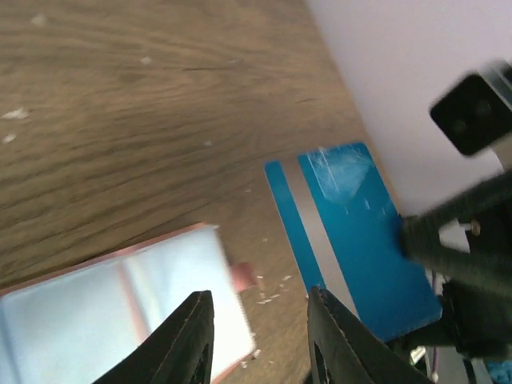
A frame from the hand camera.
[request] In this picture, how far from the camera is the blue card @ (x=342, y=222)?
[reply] 13.6 cm.
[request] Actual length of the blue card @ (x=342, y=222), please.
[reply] 8.4 cm.
